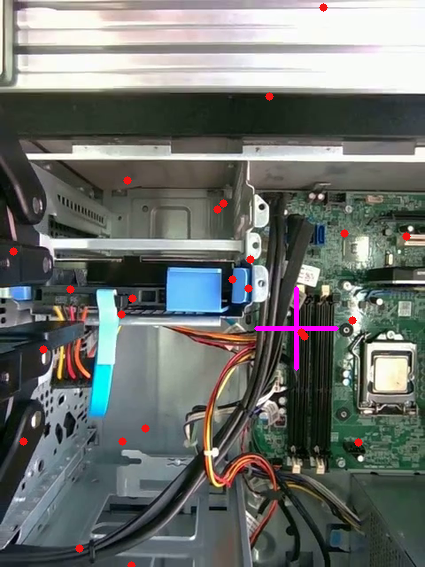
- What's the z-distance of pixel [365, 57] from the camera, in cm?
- Close to 31.8 centimetres.
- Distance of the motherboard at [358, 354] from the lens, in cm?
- The motherboard at [358, 354] sits about 30.9 centimetres away.
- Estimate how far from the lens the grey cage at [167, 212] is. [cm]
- Somewhere near 32.0 centimetres.
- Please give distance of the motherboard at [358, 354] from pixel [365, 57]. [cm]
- About 27.1 centimetres.
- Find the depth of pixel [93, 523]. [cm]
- Maybe 24.2 centimetres.
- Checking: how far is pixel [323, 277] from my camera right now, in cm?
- I'd say 30.6 centimetres.
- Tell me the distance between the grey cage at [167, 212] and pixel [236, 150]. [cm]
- Around 17.2 centimetres, point to point.
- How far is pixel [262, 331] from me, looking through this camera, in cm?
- 24.0 centimetres or so.
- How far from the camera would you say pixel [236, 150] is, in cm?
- Approximately 15.5 centimetres.
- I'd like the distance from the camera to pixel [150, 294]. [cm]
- 17.3 centimetres from the camera.
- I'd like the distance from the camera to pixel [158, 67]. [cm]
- About 32.3 centimetres.
